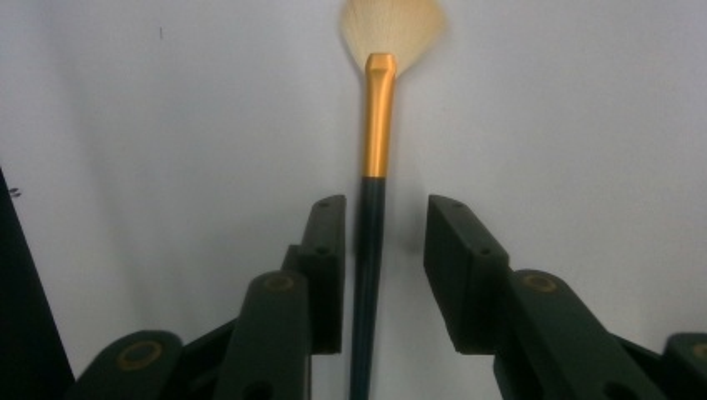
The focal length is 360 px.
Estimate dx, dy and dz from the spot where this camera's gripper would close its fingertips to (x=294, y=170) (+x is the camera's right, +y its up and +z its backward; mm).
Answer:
(-28, 16, -4)

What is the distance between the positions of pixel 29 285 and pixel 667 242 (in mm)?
215

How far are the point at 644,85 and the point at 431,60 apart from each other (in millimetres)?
70

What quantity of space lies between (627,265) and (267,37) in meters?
0.14

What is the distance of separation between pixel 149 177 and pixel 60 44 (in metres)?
0.05

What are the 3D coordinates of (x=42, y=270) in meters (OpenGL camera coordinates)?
(-0.102, -0.023, -0.118)

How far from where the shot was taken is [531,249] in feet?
0.40

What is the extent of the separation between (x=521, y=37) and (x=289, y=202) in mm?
90

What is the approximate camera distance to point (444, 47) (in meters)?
0.11

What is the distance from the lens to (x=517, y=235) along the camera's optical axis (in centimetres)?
12.2

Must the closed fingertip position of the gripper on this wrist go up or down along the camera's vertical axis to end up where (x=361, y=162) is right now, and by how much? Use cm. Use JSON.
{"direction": "up", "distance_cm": 1.9}

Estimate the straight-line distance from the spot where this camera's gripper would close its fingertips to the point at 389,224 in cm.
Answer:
0.8

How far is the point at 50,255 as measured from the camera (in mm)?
118

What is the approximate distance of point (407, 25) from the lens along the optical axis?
10.9 cm

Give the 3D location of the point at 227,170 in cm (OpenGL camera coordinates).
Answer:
(-4.0, 0.9, -11.6)

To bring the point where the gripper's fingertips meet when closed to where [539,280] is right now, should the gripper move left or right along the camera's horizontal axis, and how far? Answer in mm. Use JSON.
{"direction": "right", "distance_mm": 26}

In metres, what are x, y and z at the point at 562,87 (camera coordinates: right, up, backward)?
(0.067, 0.036, -0.116)

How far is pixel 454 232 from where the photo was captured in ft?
0.26

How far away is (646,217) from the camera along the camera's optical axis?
0.12 metres

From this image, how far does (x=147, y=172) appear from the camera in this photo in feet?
0.38

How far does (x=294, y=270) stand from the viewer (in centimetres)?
7.2

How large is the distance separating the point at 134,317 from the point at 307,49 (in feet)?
0.35
